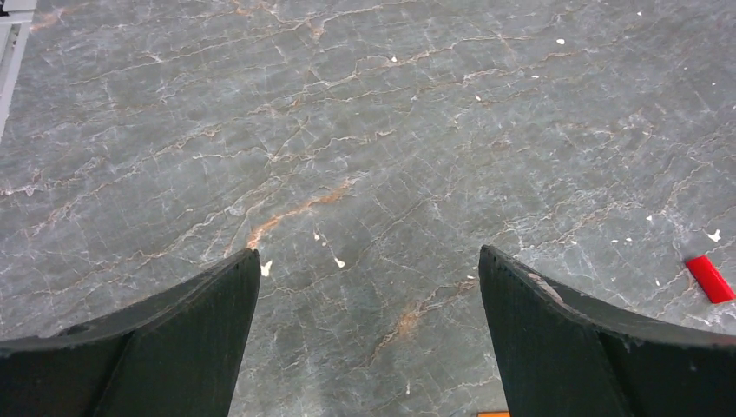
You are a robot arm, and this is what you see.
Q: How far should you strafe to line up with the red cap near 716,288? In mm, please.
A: 224 millimetres to the right or so.
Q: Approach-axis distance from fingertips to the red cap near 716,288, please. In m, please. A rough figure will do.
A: 0.03 metres from the fingertips.
